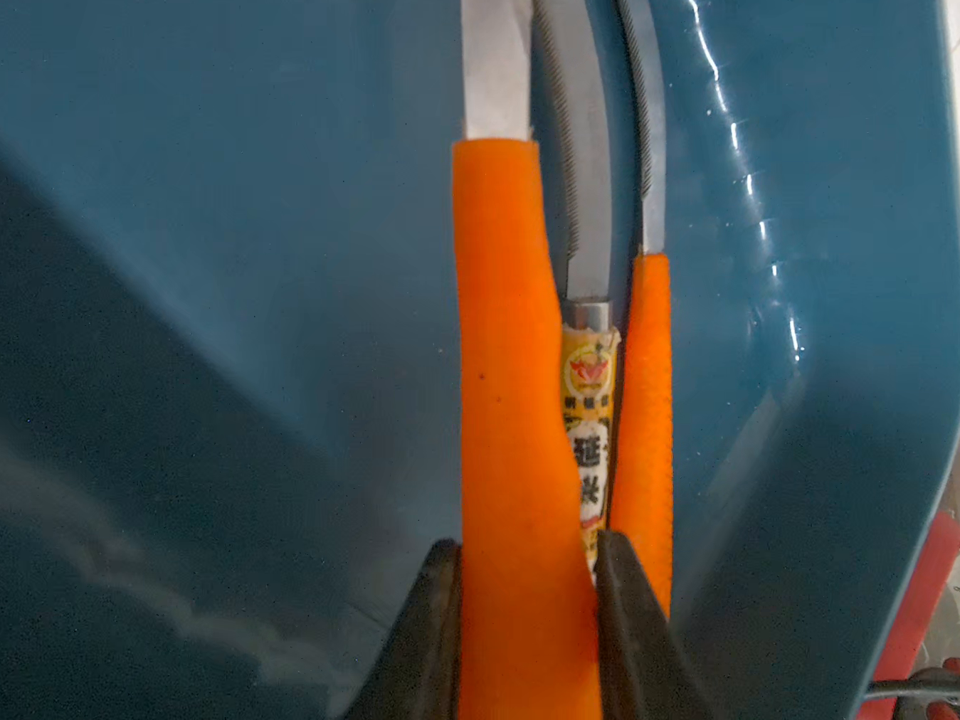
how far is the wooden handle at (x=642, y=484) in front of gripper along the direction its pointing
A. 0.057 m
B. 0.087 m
A. 0.057 m
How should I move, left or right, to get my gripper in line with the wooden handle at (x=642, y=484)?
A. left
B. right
B. right
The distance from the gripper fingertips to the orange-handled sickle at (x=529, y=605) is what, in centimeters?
2.0 cm.
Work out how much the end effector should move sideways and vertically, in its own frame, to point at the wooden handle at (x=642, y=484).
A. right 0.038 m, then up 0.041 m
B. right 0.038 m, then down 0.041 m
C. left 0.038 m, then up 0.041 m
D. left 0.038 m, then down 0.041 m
B. right 0.038 m, then down 0.041 m
